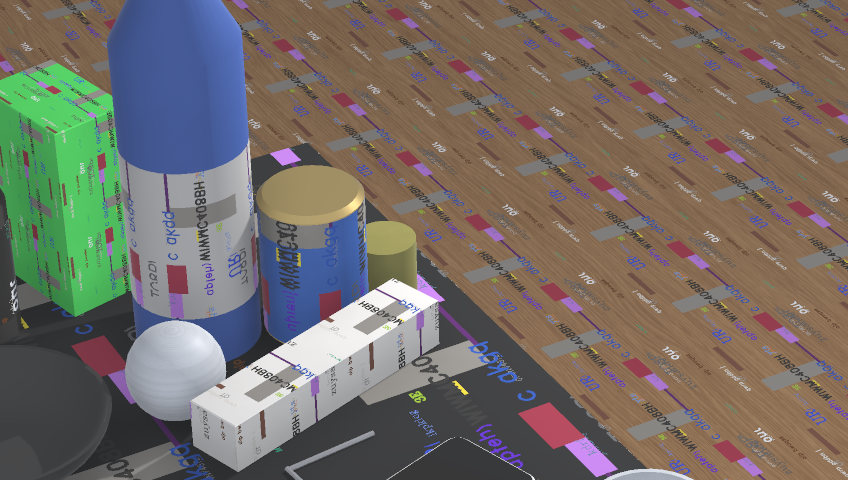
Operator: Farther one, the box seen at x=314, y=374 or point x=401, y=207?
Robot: point x=401, y=207
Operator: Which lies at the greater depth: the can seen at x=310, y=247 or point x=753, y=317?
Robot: point x=753, y=317
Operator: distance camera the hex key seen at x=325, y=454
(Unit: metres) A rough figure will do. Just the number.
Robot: 1.6
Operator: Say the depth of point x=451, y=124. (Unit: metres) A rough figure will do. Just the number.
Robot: 3.2
